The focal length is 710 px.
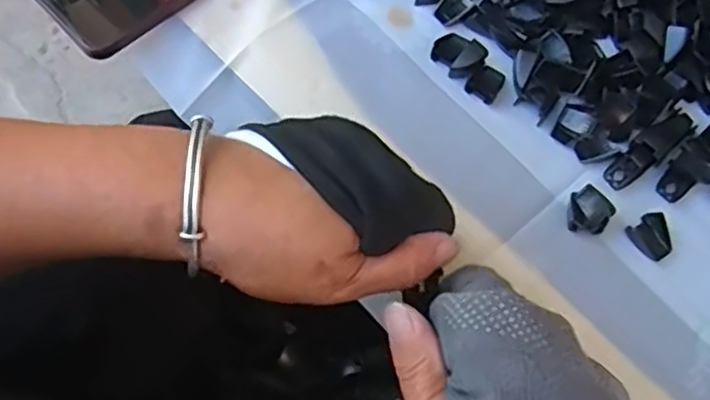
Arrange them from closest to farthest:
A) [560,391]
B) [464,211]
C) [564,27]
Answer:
[560,391] → [464,211] → [564,27]

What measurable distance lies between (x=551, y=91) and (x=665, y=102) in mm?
62

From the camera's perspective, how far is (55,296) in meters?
0.43

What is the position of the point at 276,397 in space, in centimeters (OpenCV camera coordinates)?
(-5.8, 14.5, 51.8)

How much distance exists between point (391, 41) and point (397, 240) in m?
0.17

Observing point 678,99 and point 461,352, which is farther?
point 678,99

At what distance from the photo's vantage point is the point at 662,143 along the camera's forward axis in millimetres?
377

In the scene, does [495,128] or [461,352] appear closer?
[461,352]

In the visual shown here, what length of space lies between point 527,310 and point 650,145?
0.520 ft

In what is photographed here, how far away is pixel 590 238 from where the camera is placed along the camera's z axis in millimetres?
375

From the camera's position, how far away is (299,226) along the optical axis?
0.880 feet

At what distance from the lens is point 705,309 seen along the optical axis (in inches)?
14.29

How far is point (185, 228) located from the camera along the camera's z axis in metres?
0.27

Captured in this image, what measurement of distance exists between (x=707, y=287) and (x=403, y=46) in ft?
0.69

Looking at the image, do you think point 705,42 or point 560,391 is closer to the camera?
point 560,391

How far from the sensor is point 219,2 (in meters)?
0.42

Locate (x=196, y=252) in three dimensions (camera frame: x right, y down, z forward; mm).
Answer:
(-61, 20, 270)

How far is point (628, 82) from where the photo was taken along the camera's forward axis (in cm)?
40.3

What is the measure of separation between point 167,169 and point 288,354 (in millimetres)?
286

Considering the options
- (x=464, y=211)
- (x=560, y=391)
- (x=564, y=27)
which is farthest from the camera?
(x=564, y=27)

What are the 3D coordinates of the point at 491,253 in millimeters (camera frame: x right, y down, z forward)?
(72, 28, 371)

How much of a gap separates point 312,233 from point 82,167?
9.0 centimetres

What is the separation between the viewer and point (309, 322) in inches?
20.77
